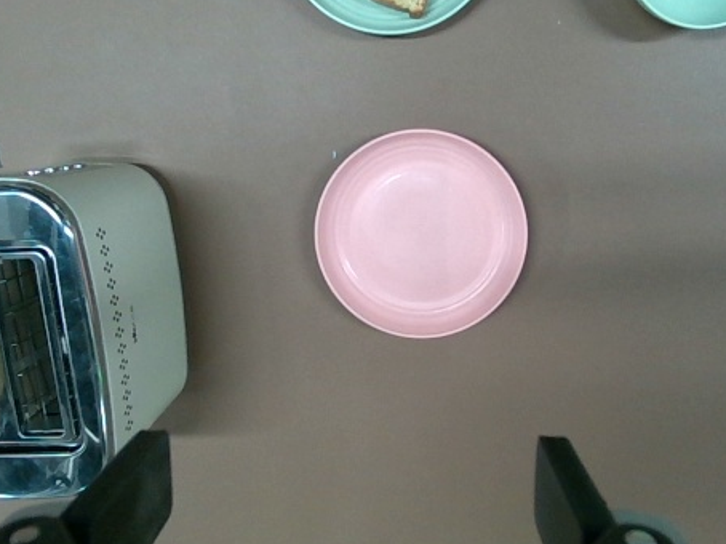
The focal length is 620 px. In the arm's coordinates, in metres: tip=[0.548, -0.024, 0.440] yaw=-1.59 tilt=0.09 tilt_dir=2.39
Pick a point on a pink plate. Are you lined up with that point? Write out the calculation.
Pink plate: at (422, 220)
Where the gripper would land: (410, 230)
Gap right in the picture ≈ 0.013 m
Gap up in the picture ≈ 0.010 m
Picture right, in the arm's axes = (cos(yaw), sin(yaw)) = (cos(-1.59), sin(-1.59)) = (-0.019, -1.000)
Picture up, in the arm's axes = (-sin(yaw), cos(yaw)) = (1.000, -0.019)
Move = gap right × picture right + gap up × picture up = 0.013 × (-0.019, -1.000) + 0.010 × (1.000, -0.019) = (0.010, -0.013) m
New position = tip + move = (0.548, -0.024) + (0.010, -0.013) = (0.558, -0.037) m
Distance to move = √(0.010² + (-0.013)²) = 0.016 m
Lined up (within 0.02 m)? 0.016 < 0.02, so yes
